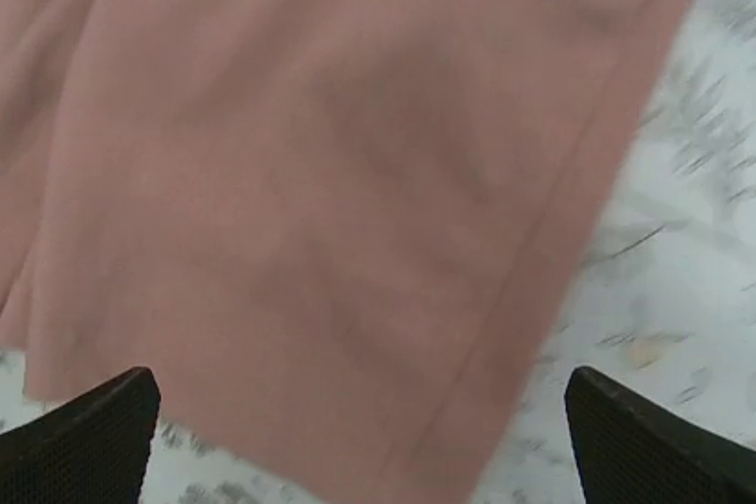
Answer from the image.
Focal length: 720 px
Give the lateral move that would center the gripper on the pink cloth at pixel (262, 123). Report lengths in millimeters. That's 32 mm to the left.
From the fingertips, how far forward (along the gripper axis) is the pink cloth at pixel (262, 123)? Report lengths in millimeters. 103 mm or so.
